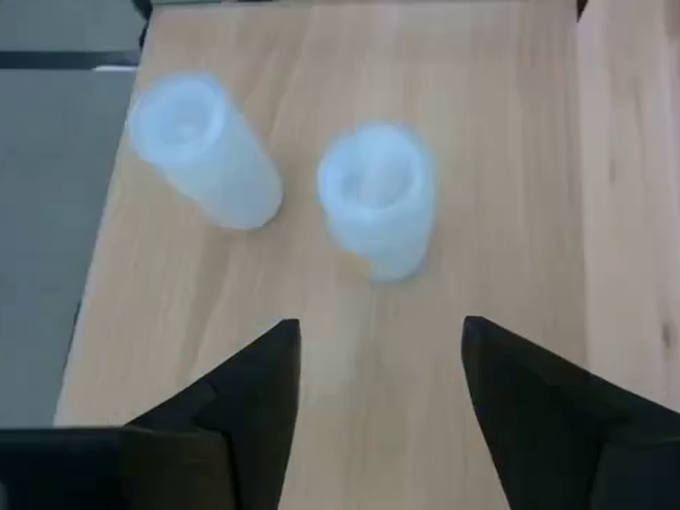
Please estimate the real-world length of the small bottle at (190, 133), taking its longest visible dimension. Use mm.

64 millimetres

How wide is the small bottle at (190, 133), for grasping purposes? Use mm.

30 millimetres

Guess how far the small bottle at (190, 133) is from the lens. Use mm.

133 millimetres

